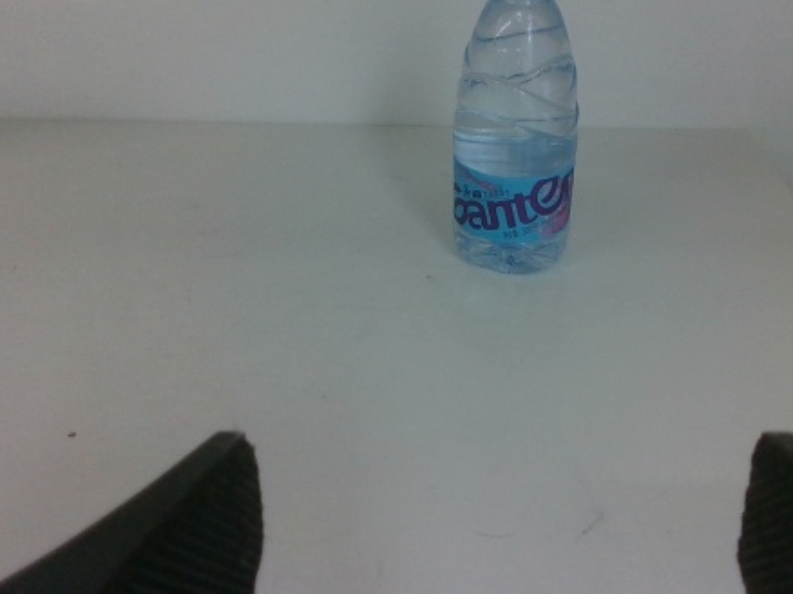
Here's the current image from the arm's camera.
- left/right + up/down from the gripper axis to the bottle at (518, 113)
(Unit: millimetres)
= 19 right, 2 up
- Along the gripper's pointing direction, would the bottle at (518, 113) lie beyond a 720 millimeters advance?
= No.
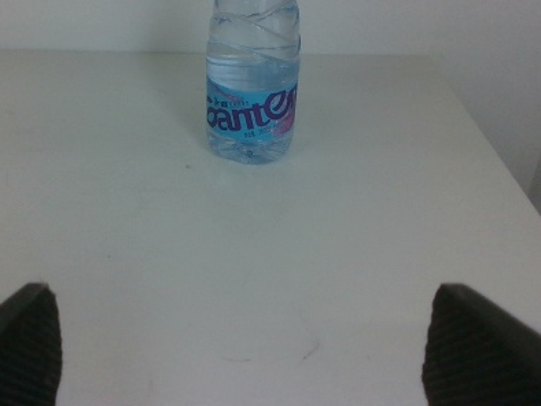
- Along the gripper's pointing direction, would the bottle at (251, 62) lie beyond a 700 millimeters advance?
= No.
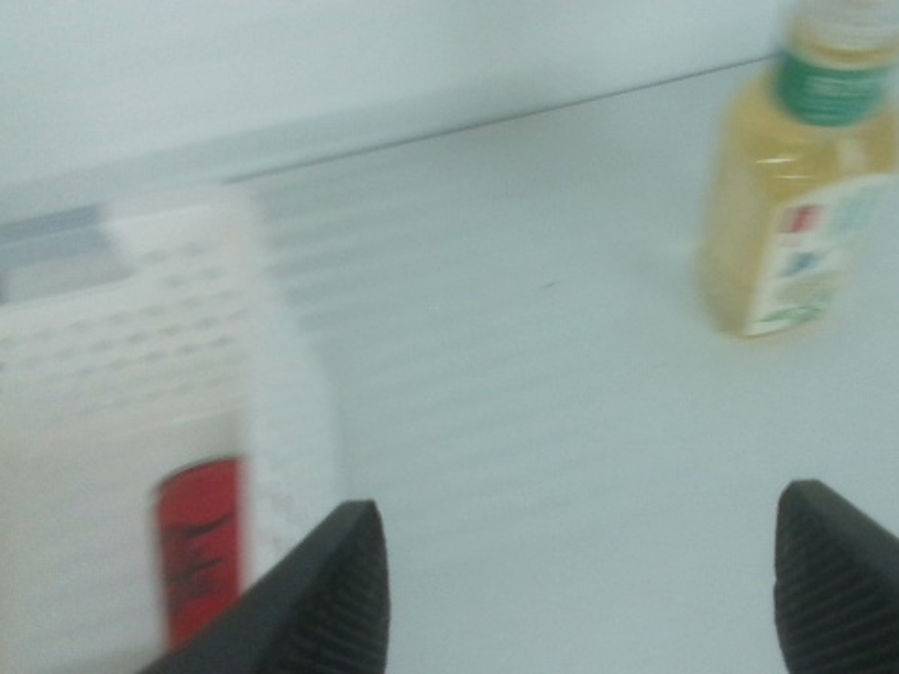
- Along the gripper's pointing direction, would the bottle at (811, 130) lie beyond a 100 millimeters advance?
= Yes.
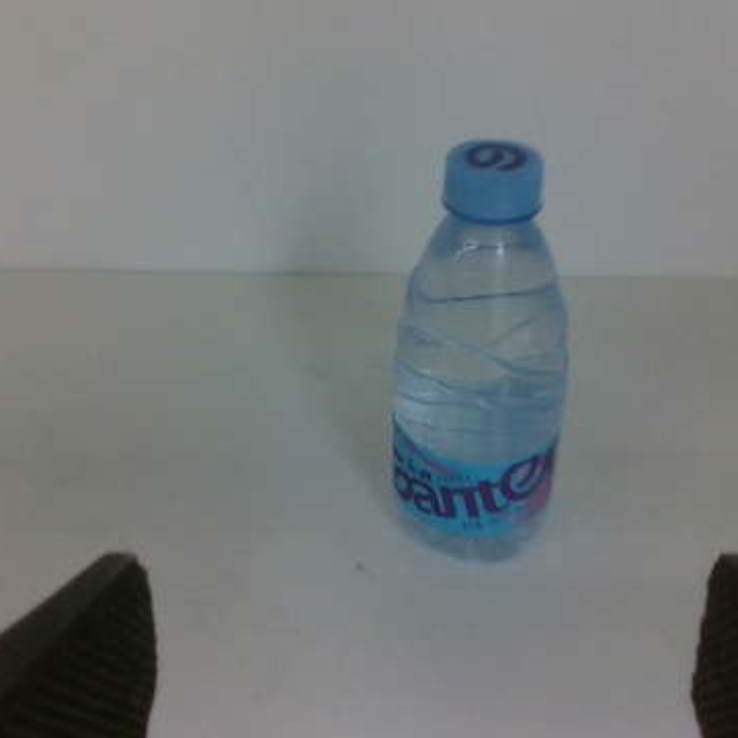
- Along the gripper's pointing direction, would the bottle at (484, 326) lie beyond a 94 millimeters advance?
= Yes.
